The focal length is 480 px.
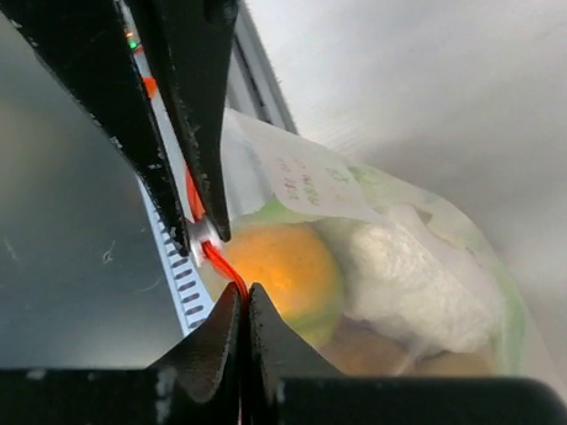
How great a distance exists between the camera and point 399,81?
38.2 centimetres

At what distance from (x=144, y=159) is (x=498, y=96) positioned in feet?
0.970

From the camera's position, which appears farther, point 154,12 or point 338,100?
point 338,100

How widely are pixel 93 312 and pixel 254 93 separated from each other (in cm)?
25.8

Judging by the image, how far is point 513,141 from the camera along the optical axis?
0.344 meters

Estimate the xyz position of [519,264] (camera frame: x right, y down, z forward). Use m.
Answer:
(0.156, 0.035, 0.328)

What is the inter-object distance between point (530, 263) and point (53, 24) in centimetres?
31.9

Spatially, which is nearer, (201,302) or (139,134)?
(139,134)

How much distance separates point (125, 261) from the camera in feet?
1.473

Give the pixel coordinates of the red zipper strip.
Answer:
(221, 267)

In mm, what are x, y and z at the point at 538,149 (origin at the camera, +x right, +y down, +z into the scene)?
(170, -42, 337)

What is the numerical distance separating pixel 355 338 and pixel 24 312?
1.255ft

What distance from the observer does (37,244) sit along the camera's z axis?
0.499 metres

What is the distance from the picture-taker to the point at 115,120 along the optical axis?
0.396ft

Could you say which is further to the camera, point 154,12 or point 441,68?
point 441,68

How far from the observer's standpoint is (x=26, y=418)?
0.031 metres

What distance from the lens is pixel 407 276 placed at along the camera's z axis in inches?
10.72

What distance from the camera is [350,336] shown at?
11.18 inches
